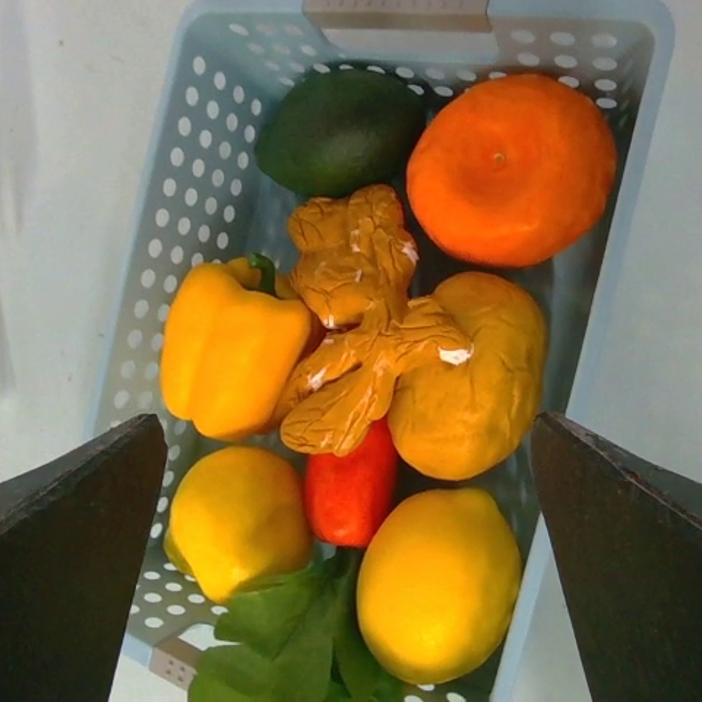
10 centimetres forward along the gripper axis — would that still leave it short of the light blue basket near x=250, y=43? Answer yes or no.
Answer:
yes
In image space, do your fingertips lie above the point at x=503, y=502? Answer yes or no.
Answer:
Yes.
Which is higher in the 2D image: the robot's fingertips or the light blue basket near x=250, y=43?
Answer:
In the 2D image, the light blue basket near x=250, y=43 appears higher than the robot's fingertips.
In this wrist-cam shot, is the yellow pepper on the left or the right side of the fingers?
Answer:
Relative to the end effector, the yellow pepper falls on the left.
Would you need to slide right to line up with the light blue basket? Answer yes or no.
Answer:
no
